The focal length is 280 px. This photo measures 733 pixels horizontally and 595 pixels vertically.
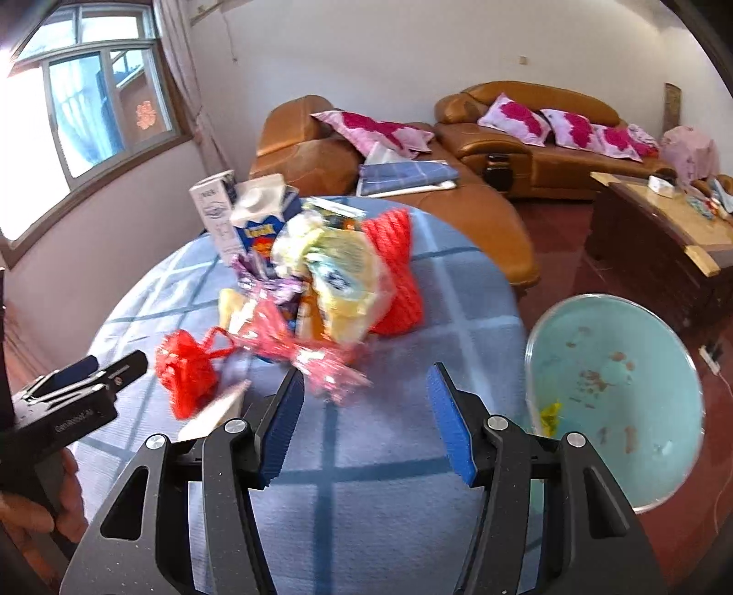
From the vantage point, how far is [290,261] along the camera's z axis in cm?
22.2

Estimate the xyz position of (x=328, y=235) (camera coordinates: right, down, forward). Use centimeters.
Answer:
(-2.6, -4.9, 21.0)

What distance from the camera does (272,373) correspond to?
0.737 ft

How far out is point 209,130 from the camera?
1819 mm

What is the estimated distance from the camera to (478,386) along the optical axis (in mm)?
173

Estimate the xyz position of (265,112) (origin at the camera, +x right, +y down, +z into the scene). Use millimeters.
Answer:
(-853, -1644, 1968)

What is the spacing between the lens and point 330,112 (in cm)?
114.5

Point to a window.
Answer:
[91, 114]

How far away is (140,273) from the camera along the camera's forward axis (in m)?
1.317

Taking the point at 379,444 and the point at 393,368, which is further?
the point at 393,368

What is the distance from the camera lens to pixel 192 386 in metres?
0.195

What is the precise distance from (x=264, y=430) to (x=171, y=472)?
0.109 ft

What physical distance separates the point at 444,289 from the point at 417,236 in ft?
0.328

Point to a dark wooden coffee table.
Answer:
[664,234]

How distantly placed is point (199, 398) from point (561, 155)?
2.074 metres

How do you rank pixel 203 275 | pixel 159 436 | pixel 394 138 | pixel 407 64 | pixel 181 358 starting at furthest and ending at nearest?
pixel 407 64, pixel 394 138, pixel 203 275, pixel 181 358, pixel 159 436

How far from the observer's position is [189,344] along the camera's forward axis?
0.203m

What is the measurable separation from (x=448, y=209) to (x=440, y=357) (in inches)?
29.45

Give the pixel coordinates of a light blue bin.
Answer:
[618,399]

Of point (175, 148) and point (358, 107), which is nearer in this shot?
point (175, 148)
